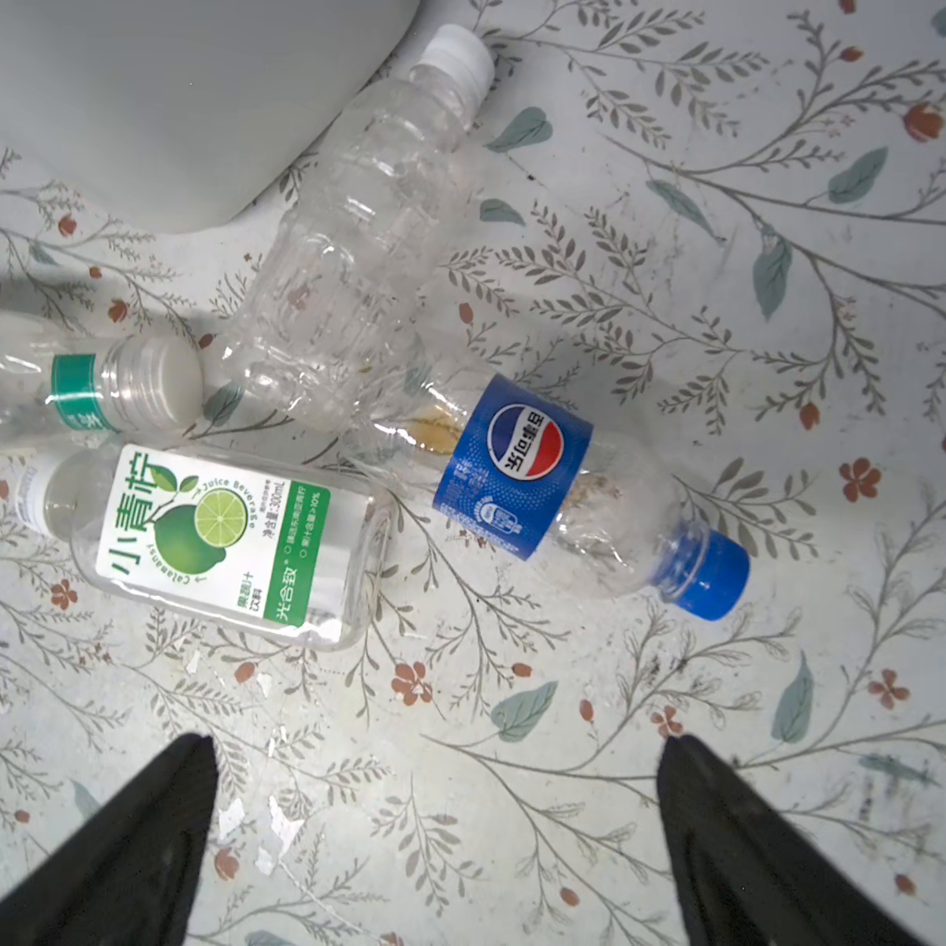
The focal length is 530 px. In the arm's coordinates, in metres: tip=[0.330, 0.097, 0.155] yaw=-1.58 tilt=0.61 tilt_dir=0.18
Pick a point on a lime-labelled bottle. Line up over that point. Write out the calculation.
Lime-labelled bottle: pixel (236, 540)
Where the gripper would land: (474, 629)
Error right in the picture ≈ -0.093 m
Error up in the picture ≈ 0.037 m
Picture right, in the arm's axes = (cos(yaw), sin(yaw)) = (cos(-1.58), sin(-1.58)) = (-0.009, -1.000)
Picture up, in the arm's axes = (-sin(yaw), cos(yaw)) = (1.000, -0.009)
Move = error right * picture right + error up * picture up = -0.093 * (-0.009, -1.000) + 0.037 * (1.000, -0.009) = (0.038, 0.093) m
New position = tip + move = (0.330, 0.097) + (0.038, 0.093) = (0.368, 0.190) m
Distance to move = sqrt(0.038^2 + 0.093^2) = 0.100 m
Lined up already (within 0.02 m)? 0.100 >= 0.02, so no
